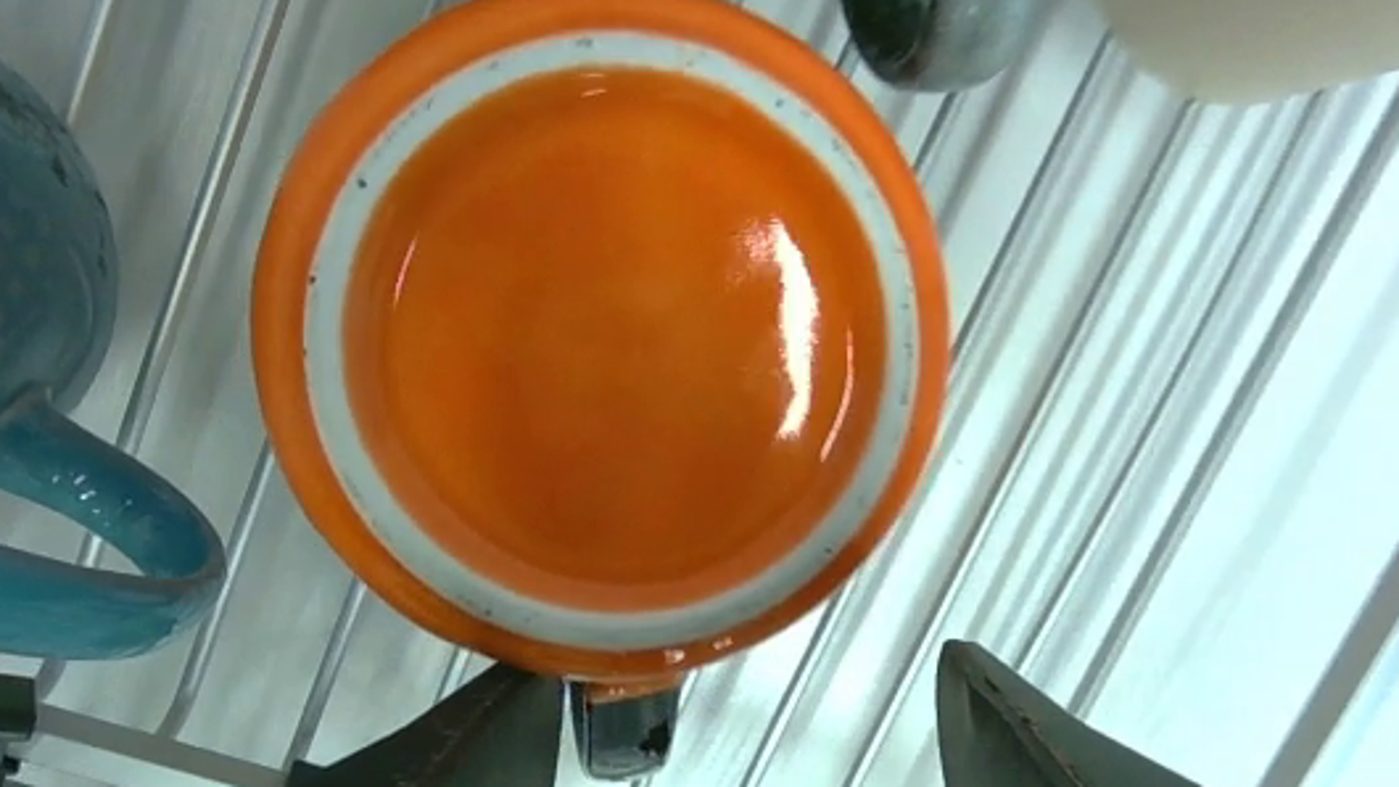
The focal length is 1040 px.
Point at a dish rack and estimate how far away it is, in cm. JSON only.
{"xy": [1239, 503], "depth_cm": 29.5}
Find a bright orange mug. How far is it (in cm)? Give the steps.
Position in the image: (600, 305)
Edge pixels: (356, 80), (848, 573)
Size in the image = √((848 − 356)² + (573 − 80)²) = 697 px
True size ≈ 7.9 cm
Distance = focal length × true size ÷ size in the image = 1040 × 7.9 ÷ 697 = 11.8 cm
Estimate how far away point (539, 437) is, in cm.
12.3
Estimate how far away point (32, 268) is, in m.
0.147
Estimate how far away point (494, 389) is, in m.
0.121
